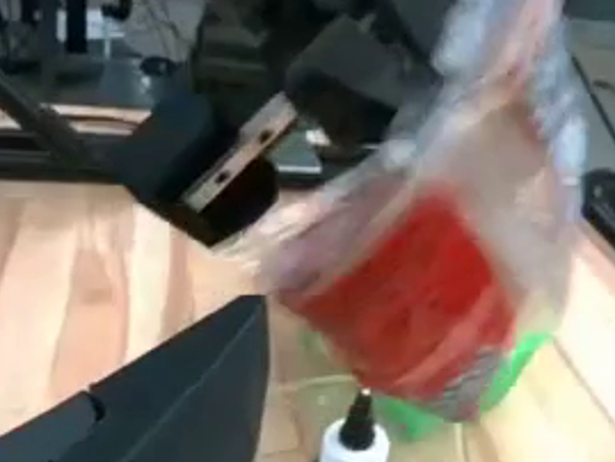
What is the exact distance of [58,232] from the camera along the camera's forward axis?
0.623 metres

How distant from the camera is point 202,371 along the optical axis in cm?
8.2

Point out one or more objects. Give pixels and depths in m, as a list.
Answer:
- bag (442,261): 0.160 m

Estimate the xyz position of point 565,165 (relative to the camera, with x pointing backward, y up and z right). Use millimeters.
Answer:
(-162, 15, 58)

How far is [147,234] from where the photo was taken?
63.5 centimetres

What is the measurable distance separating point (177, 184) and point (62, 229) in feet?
1.352

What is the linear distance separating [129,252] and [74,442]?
551 millimetres

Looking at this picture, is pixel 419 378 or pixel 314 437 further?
pixel 314 437

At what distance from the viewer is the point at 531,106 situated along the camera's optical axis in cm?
14.9

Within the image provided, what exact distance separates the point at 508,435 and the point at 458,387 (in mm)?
309

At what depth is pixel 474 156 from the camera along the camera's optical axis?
5.92 inches

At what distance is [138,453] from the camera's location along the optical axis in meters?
0.068

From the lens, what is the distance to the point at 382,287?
16.2 centimetres

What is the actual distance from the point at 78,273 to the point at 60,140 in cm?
16.4

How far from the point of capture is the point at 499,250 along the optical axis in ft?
0.534

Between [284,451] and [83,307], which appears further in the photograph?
[83,307]

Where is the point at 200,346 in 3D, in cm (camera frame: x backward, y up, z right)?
(-9.0, -1.3, -1.2)

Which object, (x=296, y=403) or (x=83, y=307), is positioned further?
(x=83, y=307)
